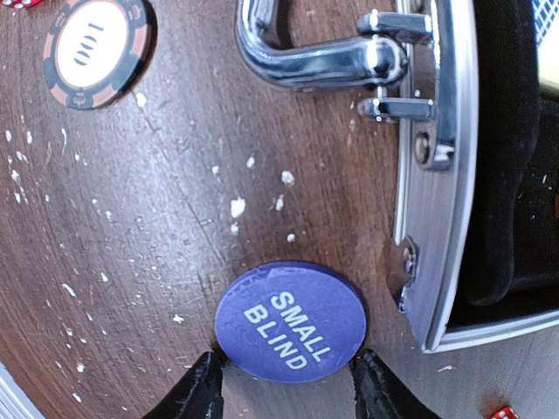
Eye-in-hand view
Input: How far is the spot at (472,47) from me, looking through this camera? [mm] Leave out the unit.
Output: 35
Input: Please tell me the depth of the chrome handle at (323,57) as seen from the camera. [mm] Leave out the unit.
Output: 48
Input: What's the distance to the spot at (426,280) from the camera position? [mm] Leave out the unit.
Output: 53
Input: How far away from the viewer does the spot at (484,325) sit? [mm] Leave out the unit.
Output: 51
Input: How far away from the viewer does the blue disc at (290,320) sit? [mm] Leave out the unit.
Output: 82
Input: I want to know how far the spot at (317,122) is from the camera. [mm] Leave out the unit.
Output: 72
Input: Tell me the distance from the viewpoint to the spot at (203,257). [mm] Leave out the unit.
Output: 82
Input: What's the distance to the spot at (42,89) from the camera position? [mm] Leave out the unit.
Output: 69
